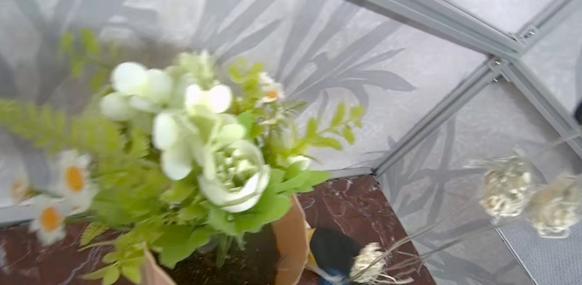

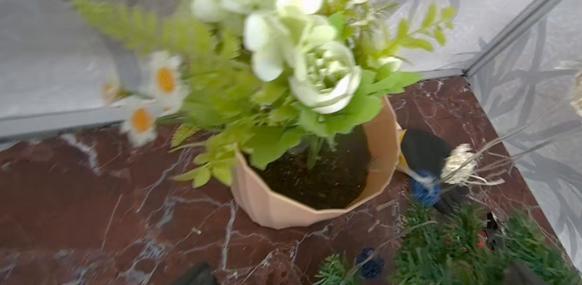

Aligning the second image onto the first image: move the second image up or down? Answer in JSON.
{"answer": "down"}
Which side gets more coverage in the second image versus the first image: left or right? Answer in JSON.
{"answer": "left"}
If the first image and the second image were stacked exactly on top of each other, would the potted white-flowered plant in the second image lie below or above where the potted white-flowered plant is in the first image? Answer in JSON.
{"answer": "above"}
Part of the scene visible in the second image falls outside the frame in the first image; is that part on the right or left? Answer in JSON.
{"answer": "left"}
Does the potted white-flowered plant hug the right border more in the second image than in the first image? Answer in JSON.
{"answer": "yes"}
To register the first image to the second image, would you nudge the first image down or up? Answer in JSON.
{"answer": "up"}
